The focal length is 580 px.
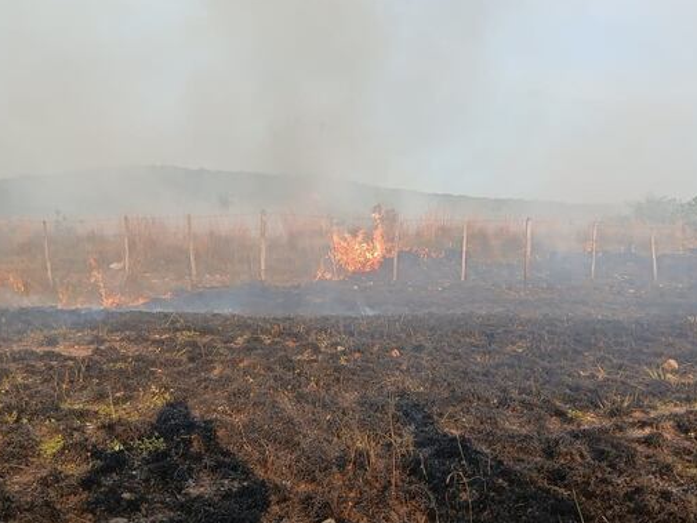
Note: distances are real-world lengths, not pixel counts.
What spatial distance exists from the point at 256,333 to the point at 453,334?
3486mm

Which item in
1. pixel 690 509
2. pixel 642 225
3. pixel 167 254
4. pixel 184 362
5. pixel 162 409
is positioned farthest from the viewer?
pixel 642 225

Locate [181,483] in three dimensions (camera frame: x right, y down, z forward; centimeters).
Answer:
(-134, 179, 481)

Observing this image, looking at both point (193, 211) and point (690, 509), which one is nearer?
point (690, 509)

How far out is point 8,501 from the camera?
453 cm

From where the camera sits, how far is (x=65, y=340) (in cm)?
990

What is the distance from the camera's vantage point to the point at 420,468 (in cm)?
498

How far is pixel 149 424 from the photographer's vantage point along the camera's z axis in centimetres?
600

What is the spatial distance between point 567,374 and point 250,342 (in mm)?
4927

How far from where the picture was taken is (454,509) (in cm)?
433

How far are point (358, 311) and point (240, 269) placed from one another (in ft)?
18.9

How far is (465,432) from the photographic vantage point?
575cm

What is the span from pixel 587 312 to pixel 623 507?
34.9ft

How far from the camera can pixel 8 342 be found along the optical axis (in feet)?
32.1

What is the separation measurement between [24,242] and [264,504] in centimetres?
1937

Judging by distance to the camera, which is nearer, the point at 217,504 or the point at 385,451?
the point at 217,504

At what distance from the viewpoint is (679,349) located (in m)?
9.20

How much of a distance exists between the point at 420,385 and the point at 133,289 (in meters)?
12.0

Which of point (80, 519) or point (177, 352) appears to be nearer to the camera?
point (80, 519)

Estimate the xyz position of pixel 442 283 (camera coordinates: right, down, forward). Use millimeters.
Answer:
(3101, 725, 18878)

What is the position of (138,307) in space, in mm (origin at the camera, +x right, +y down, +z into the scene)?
(-5437, 1180, 15508)

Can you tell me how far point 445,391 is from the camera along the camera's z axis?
7060 mm

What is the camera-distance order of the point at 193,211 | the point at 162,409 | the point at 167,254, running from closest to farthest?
the point at 162,409 → the point at 167,254 → the point at 193,211
